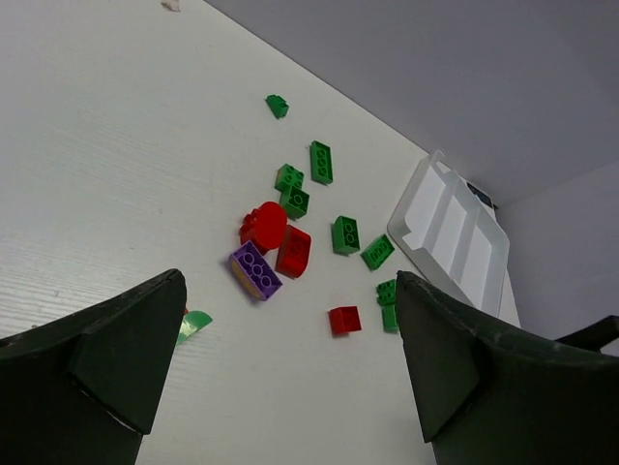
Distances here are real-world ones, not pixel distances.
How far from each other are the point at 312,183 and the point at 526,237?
2.134 ft

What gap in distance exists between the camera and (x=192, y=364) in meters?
0.361

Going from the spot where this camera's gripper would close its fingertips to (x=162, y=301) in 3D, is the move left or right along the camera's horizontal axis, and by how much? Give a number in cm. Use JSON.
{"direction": "left", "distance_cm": 4.1}

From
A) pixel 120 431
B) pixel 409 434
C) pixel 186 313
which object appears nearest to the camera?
pixel 120 431

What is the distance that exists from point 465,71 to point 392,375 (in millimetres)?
511

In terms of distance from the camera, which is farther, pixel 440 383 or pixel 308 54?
pixel 308 54

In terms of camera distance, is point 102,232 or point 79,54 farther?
point 79,54

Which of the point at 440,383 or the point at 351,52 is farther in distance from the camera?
the point at 351,52

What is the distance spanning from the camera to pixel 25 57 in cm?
36.5

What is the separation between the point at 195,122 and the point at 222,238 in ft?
0.495

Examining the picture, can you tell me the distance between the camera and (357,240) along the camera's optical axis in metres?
0.541

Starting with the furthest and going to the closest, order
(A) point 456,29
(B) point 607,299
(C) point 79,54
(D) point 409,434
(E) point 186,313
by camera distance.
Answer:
(B) point 607,299 > (A) point 456,29 > (D) point 409,434 > (C) point 79,54 > (E) point 186,313

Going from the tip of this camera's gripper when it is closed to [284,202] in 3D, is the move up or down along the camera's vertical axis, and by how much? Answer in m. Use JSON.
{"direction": "up", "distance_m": 0.059}

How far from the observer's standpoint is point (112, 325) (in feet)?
0.306

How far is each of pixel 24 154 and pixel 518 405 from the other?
40.6 cm

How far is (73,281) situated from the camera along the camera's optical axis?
324 millimetres

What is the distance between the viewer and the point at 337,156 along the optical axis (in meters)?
0.615

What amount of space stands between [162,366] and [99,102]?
0.365 meters

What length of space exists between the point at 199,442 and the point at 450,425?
0.312 m

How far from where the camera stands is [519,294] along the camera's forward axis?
2.920 ft

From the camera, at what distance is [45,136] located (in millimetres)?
351

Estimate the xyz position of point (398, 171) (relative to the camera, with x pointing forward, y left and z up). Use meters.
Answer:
(0.717, -0.182, 0.121)

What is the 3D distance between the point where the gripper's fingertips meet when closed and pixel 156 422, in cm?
25.7

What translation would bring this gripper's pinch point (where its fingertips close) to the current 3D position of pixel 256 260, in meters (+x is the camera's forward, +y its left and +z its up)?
(0.280, 0.046, -0.010)

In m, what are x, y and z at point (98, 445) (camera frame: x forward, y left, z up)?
(0.088, 0.048, -0.049)

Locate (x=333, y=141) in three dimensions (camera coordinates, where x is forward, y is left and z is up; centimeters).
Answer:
(62.3, -5.1, 15.4)

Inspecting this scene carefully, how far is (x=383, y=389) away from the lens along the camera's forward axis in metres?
0.501
